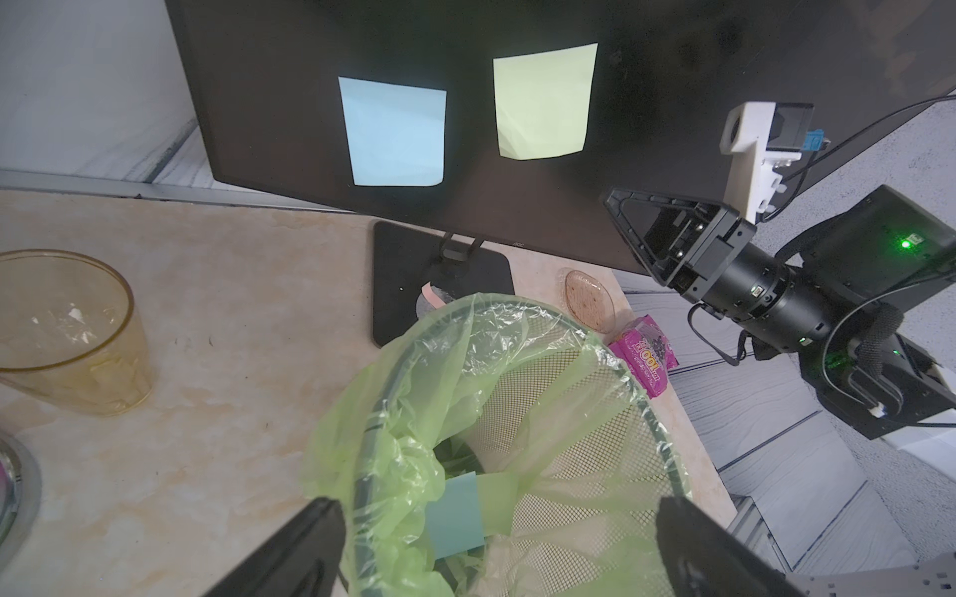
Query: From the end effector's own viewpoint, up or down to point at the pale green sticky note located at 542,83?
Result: up
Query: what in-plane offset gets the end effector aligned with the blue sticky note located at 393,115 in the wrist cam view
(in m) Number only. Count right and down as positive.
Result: [-0.070, -0.097]
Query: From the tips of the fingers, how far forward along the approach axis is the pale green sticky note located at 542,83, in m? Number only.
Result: 0.230
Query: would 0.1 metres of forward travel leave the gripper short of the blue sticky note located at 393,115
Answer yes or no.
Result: Yes
